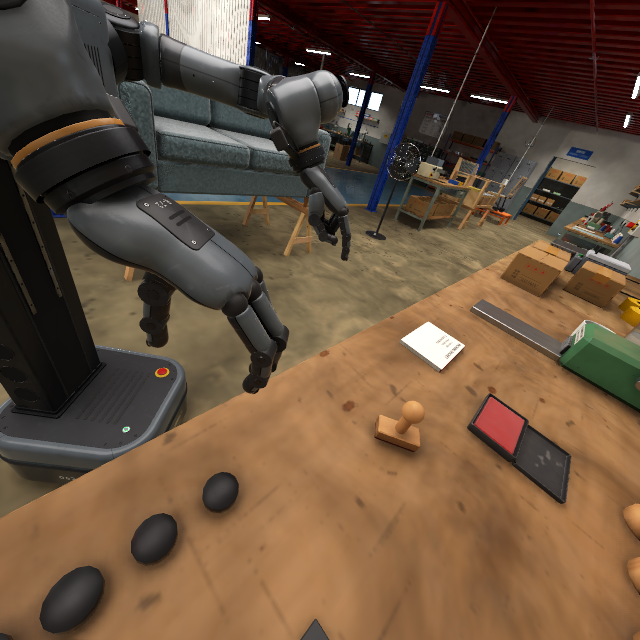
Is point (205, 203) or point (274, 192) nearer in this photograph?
point (274, 192)

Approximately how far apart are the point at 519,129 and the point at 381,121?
5.658 metres

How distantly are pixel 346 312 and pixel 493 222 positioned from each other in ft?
27.965

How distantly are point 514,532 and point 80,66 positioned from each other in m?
0.561

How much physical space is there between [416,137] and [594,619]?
14.314 metres

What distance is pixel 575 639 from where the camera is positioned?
268mm

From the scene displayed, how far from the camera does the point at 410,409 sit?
0.353m

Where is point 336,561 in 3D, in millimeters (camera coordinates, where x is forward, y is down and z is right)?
(269, 241, 16)

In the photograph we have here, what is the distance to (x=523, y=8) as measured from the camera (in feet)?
12.190

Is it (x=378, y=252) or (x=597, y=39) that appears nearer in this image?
(x=378, y=252)

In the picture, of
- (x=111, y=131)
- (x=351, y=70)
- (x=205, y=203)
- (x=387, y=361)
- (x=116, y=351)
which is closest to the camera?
(x=111, y=131)

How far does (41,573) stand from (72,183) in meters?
0.301

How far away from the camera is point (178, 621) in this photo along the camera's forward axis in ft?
0.705

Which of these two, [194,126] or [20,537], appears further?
[194,126]

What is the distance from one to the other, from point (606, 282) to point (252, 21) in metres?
8.531

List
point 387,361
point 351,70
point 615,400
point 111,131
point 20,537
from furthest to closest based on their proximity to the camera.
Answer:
point 351,70 → point 615,400 → point 387,361 → point 20,537 → point 111,131

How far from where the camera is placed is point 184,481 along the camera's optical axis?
0.951ft

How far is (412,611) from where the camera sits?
254 mm

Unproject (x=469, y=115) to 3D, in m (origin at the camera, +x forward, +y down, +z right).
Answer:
(10.036, -7.594, 5.551)

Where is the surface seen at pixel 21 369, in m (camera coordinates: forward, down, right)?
(0.709, 0.130, -0.783)

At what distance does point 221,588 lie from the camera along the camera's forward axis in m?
0.235

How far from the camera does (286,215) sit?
3.747m

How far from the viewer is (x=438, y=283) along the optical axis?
3.173 meters
